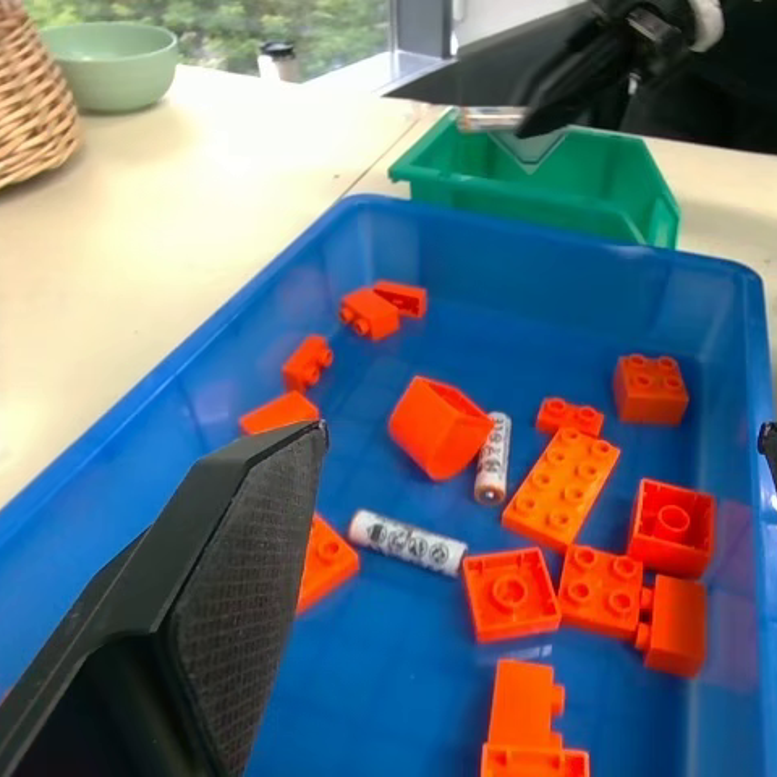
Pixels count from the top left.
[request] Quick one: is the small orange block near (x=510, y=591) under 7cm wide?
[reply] yes
